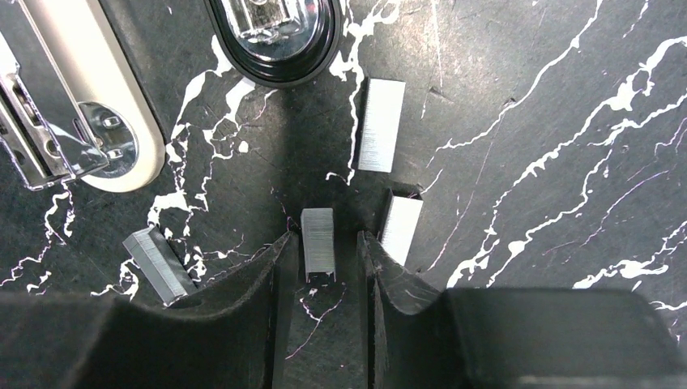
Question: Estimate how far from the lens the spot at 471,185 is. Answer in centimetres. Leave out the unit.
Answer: 14.2

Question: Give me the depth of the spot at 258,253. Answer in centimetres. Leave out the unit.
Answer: 15.5

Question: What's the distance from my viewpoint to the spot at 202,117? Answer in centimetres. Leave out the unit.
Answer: 13.1

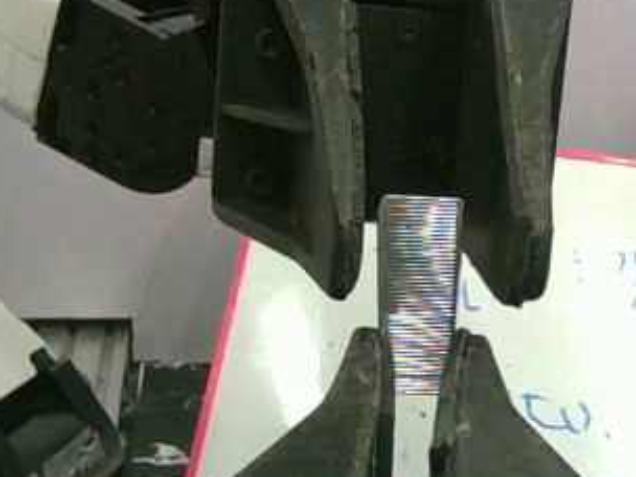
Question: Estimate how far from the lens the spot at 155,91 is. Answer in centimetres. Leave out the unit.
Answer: 30.5

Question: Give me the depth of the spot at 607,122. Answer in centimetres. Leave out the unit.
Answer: 75.8

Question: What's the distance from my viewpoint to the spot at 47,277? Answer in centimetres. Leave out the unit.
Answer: 77.0

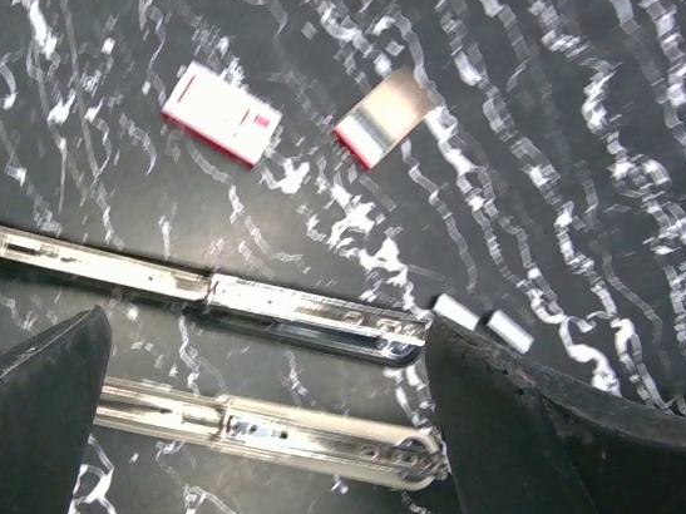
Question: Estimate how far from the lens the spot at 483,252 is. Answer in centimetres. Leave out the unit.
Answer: 41.5

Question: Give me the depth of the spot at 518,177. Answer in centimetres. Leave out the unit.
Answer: 44.3

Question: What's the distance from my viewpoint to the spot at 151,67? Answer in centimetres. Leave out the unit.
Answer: 34.1

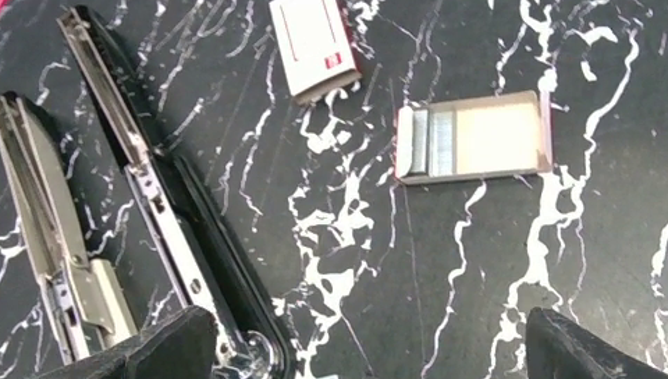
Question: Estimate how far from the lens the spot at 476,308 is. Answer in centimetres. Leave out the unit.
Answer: 27.0

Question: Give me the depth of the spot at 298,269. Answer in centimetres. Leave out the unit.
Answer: 31.5

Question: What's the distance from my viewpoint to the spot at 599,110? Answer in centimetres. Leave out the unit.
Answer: 28.1

